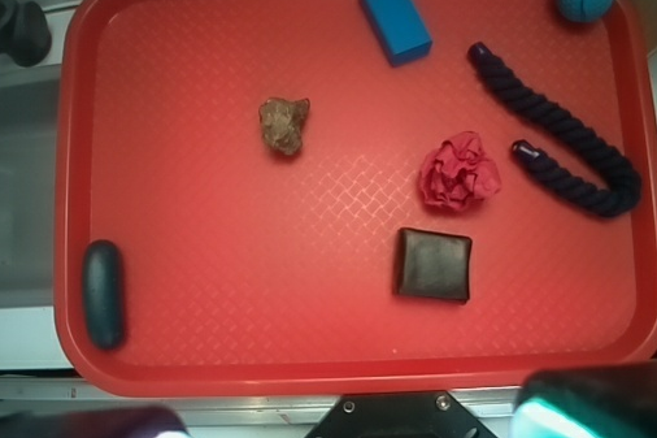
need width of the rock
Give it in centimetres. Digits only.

2.8

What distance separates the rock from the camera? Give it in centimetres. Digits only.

26.0

